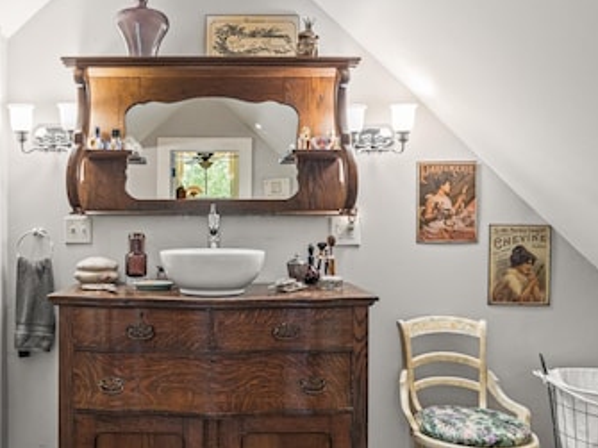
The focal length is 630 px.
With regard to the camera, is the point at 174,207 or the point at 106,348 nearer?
the point at 106,348

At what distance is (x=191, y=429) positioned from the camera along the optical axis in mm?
2208

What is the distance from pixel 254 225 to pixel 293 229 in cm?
17

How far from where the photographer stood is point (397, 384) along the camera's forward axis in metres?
2.86

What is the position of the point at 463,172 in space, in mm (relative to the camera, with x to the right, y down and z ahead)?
(703, -227, 2884)

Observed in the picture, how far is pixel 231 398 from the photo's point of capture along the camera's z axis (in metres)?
2.22

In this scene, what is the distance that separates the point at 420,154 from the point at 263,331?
44.9 inches

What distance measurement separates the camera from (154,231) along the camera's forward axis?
2716mm

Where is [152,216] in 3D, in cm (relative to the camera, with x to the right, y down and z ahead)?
(-65, -3, 271)

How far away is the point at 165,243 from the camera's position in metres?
2.72

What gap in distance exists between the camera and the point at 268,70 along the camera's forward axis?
2674mm

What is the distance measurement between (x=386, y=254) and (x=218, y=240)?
74 centimetres

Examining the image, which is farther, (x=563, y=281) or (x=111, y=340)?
(x=563, y=281)

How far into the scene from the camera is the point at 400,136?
276 centimetres

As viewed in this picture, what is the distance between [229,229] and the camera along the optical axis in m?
2.76

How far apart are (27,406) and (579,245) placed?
2.49 meters

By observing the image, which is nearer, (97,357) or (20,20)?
(97,357)

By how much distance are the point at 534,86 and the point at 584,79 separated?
0.82 ft

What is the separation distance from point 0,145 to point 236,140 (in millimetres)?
1002

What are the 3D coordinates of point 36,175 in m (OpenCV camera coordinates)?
(-1.15, -0.21, 2.63)

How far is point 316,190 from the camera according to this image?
2753 mm
